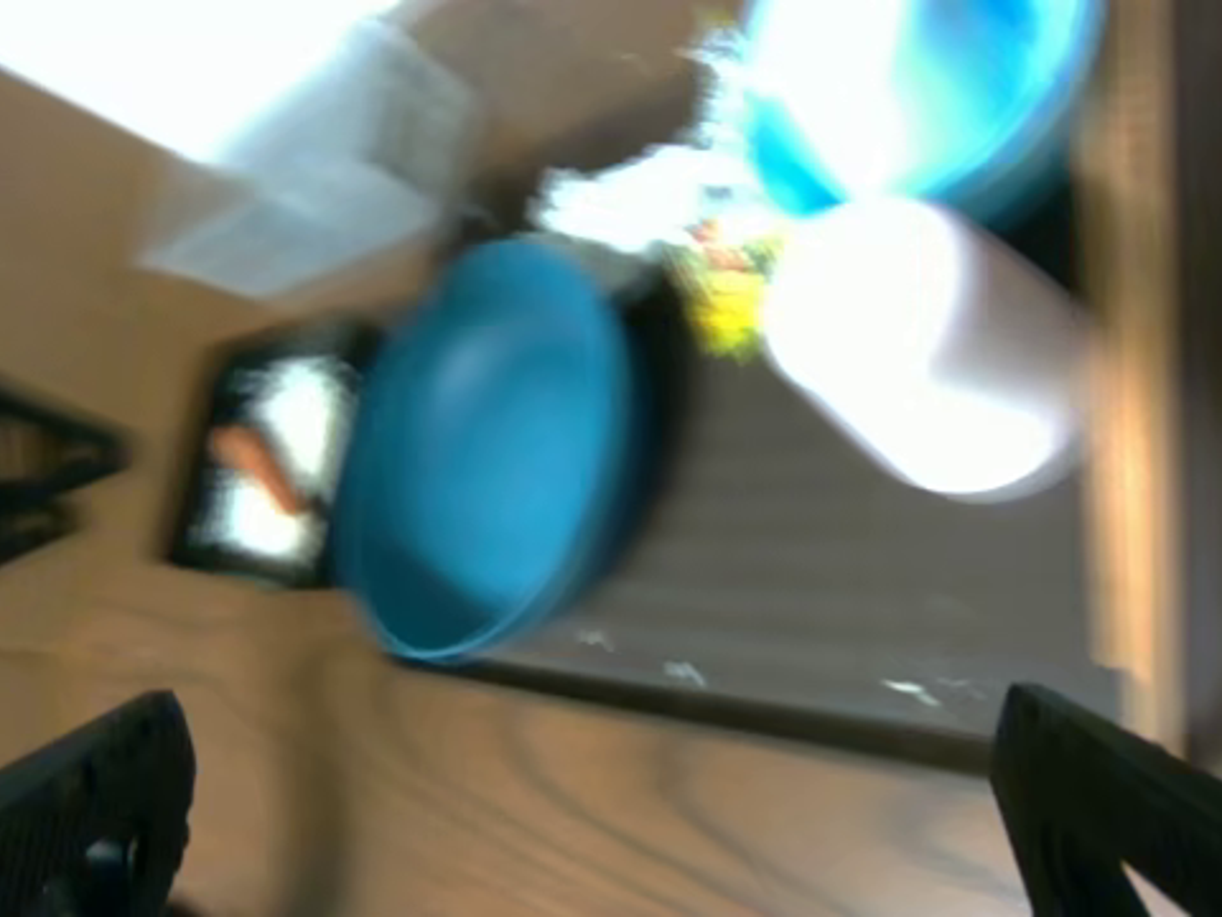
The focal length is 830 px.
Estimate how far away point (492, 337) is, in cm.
44.8
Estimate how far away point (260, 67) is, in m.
0.848
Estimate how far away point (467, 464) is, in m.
0.452
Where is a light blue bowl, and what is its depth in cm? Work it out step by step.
Position in the image: (963, 72)
Opposite edges: (749, 112), (1073, 112)
Size in the image = 1073 − 749 = 324 px
Physical size ≈ 10.4 cm
Depth = focal length × physical size / size in the image = 830 × 10.4 / 324 = 26.6 cm
